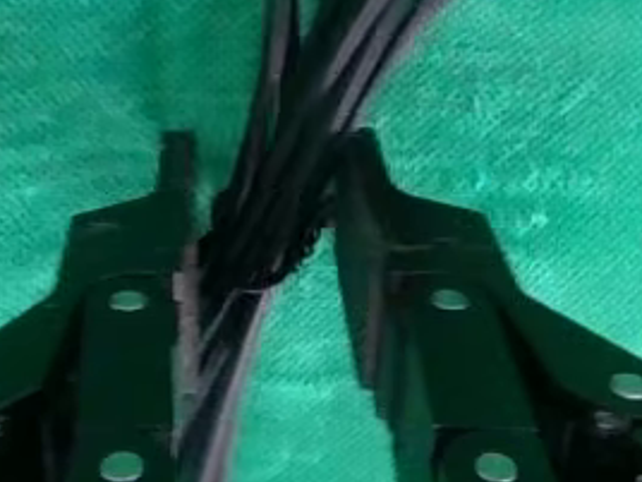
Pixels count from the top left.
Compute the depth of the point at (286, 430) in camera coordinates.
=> 18.3 cm.
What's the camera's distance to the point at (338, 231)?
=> 15.1 cm.
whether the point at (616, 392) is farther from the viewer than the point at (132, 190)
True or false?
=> False.
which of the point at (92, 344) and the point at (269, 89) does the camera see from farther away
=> The point at (269, 89).
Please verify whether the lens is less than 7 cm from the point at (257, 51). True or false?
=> False.
